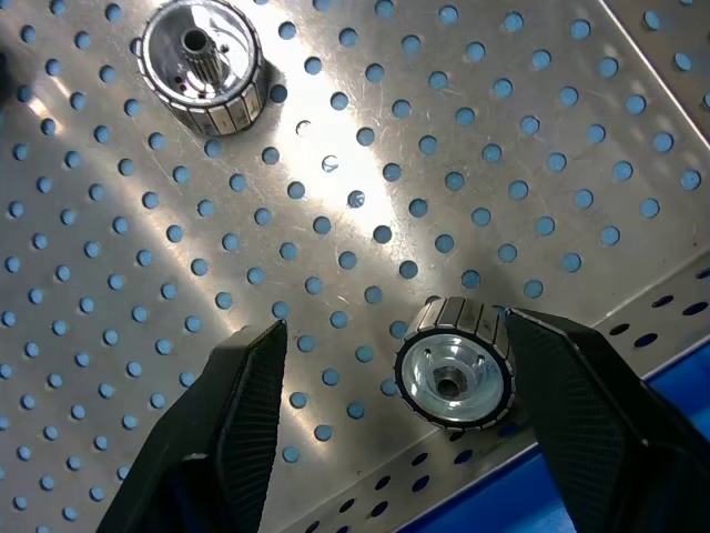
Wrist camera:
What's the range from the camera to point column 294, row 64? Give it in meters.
0.171
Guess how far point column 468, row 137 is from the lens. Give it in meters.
0.167
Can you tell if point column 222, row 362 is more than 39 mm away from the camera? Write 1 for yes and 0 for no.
1
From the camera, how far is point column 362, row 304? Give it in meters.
0.177
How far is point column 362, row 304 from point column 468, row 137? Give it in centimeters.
7.7
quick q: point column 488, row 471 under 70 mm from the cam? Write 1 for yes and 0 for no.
0
